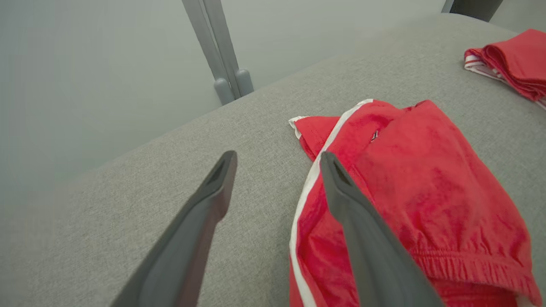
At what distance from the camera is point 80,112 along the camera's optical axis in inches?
18.00

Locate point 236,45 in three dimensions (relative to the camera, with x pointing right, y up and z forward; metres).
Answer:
(-0.094, 0.263, 0.536)

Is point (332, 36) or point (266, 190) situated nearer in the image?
point (266, 190)

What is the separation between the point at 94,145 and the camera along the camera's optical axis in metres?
0.522

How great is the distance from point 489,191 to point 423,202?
0.274ft

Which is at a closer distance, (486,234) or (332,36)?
(486,234)

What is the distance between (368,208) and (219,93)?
0.584 m

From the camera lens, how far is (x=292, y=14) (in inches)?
21.71

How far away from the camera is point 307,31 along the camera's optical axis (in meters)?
0.608

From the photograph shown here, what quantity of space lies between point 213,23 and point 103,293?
1.686 ft

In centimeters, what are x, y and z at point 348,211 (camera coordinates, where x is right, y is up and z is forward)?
(2.6, -2.2, 7.1)

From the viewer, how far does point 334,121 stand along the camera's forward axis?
0.802 ft

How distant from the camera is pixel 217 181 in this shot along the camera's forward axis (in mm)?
82

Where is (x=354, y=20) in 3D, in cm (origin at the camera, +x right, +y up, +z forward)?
(26.6, 41.0, 66.3)

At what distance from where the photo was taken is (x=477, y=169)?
0.168 metres

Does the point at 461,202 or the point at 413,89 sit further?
the point at 413,89

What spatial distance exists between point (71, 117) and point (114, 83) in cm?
12.8

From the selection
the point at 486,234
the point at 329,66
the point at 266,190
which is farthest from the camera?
the point at 329,66

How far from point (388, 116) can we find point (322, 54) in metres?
0.567

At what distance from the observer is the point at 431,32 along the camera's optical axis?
1.263 ft

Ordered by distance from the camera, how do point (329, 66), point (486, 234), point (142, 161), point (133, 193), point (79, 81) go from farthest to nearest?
point (79, 81), point (329, 66), point (142, 161), point (133, 193), point (486, 234)

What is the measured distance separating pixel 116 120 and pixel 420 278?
2.085 ft

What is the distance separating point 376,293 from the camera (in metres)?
0.051
